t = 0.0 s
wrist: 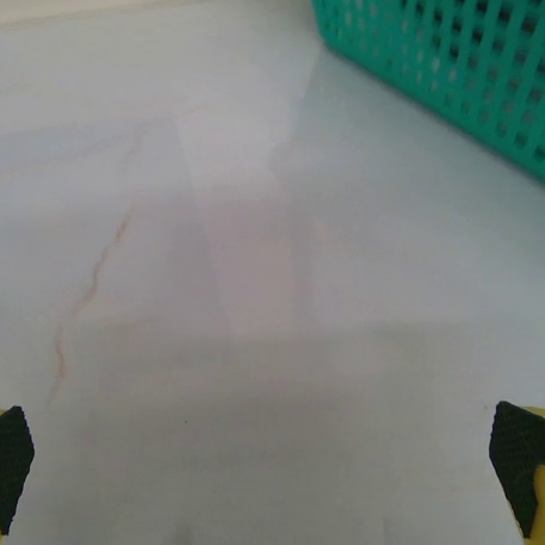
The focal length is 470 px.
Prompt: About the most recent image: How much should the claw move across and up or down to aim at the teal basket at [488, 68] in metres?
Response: right by 0.106 meters / up by 0.058 meters

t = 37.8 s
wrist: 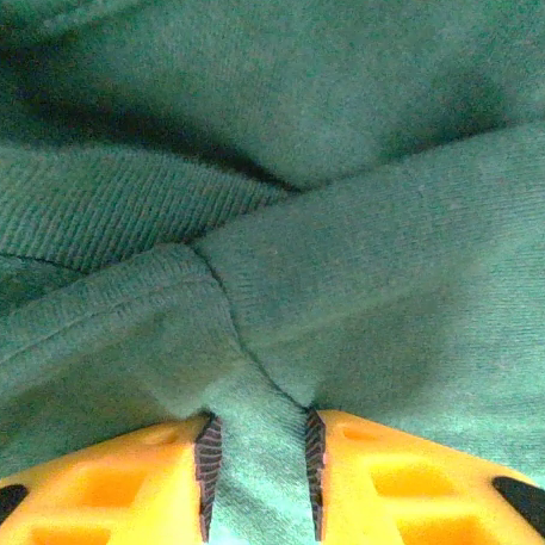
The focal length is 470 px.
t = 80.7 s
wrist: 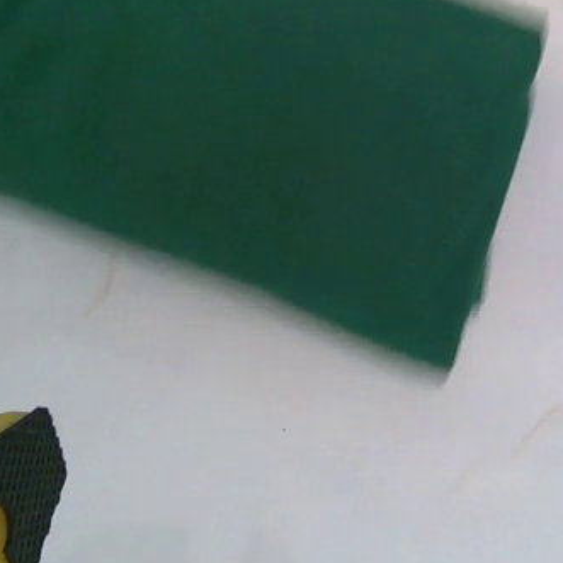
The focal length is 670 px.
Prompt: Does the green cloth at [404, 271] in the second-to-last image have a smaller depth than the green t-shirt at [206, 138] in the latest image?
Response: yes

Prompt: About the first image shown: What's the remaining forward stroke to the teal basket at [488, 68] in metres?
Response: 0.159 meters

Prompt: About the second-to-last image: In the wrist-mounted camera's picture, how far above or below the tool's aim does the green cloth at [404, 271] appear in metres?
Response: up by 0.041 meters

